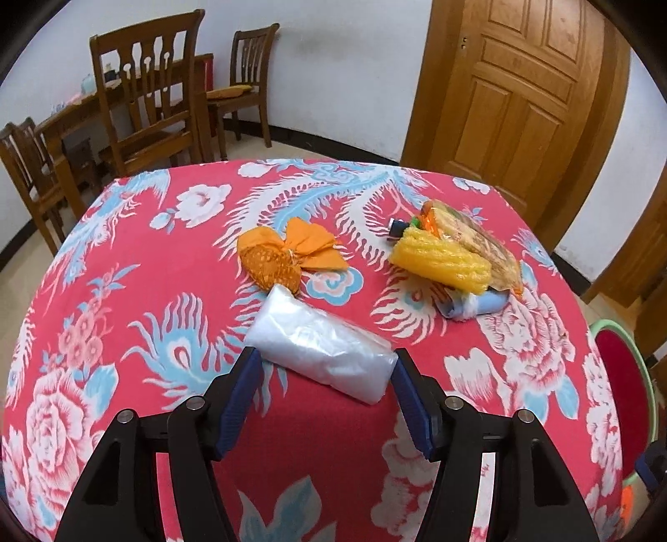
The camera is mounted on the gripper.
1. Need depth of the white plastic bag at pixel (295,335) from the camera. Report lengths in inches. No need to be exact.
Maybe 5 in.
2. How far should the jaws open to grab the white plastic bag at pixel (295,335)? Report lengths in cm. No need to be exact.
Around 3 cm across.
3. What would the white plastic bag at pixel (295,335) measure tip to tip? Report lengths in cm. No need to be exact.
Around 7 cm long.
